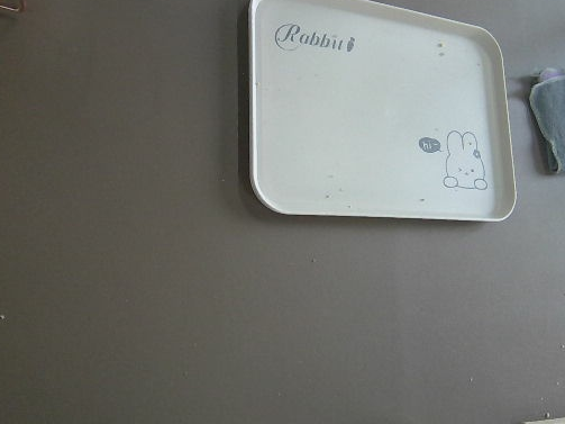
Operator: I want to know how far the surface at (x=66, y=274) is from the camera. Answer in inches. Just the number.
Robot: 15.2
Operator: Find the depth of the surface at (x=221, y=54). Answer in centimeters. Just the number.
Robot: 45.9
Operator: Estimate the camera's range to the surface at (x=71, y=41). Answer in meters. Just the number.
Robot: 0.409
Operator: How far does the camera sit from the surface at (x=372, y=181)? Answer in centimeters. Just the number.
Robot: 50.5
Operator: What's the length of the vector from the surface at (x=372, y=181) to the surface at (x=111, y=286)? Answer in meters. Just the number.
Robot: 0.256
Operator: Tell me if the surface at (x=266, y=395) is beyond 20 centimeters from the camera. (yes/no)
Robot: Yes
